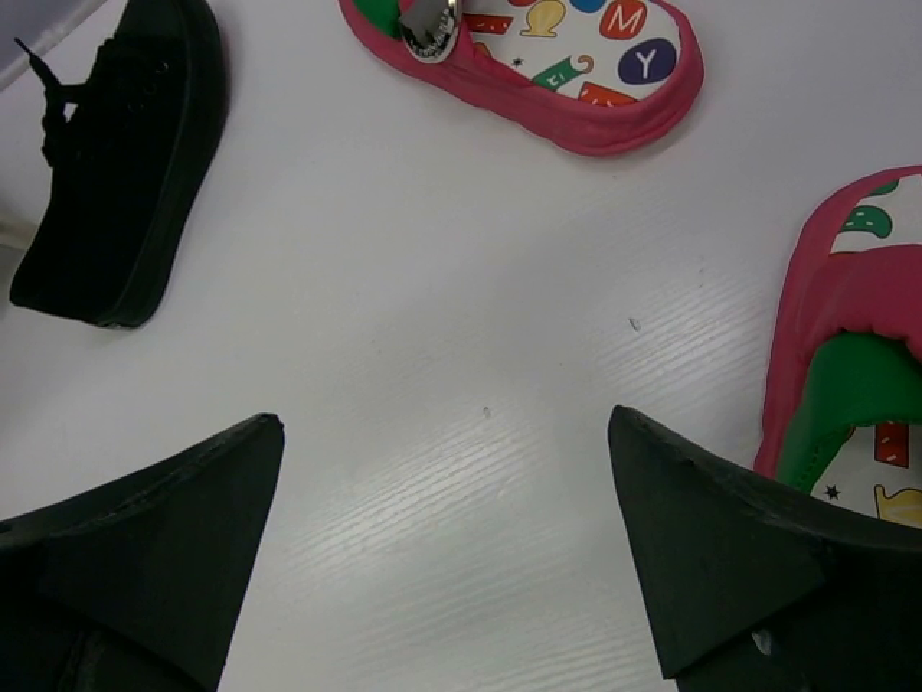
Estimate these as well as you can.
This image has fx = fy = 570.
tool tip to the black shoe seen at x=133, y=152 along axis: 256 mm
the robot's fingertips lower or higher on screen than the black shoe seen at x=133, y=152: lower
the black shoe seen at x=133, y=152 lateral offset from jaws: left by 210 mm
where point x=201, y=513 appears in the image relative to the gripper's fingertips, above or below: below
